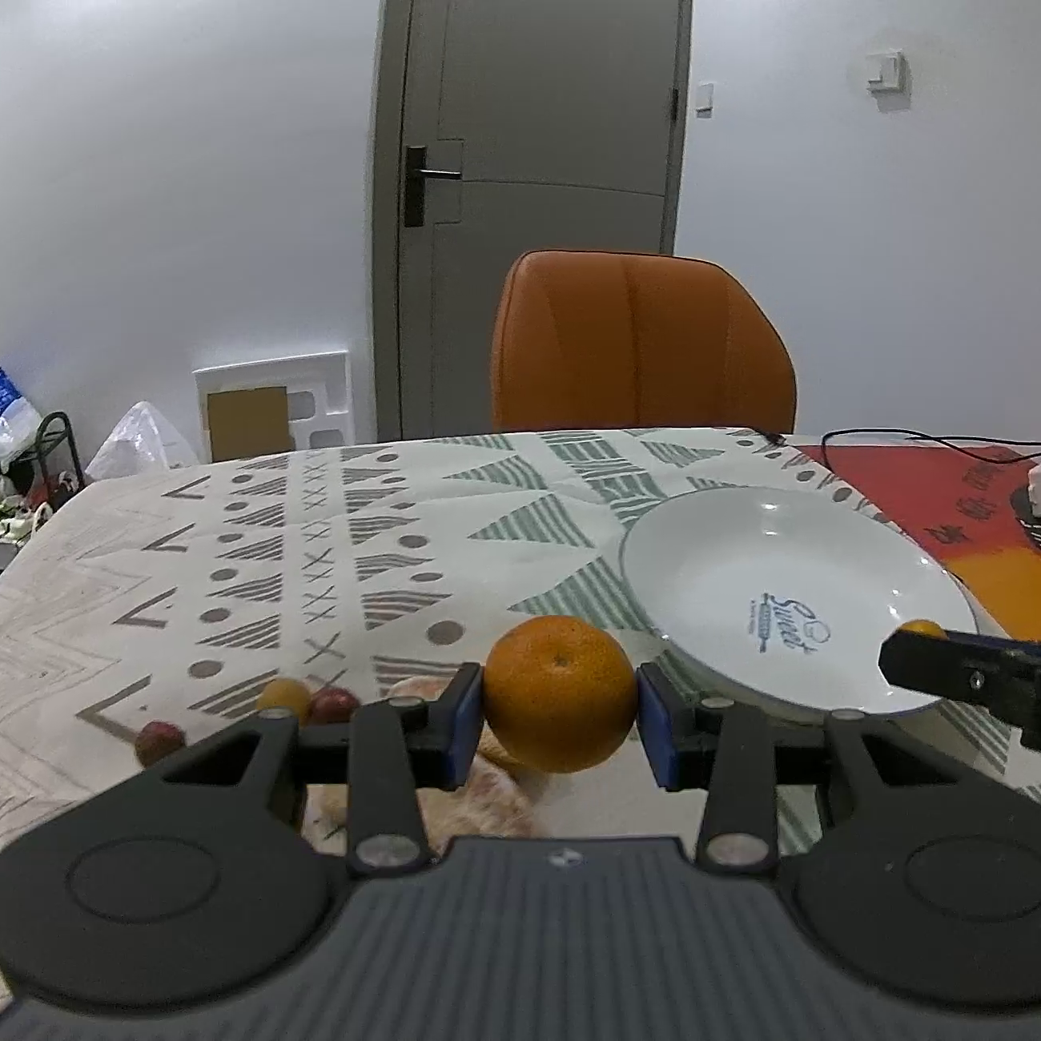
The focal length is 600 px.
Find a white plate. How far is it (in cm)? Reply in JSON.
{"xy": [698, 553], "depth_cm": 35.8}
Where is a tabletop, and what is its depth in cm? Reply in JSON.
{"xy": [170, 577], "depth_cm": 31.8}
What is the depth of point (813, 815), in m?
0.216
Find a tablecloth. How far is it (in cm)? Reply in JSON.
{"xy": [266, 553], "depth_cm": 35.2}
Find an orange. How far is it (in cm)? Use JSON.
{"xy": [560, 693], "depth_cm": 12.9}
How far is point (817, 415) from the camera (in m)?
1.216
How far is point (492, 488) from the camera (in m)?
0.440
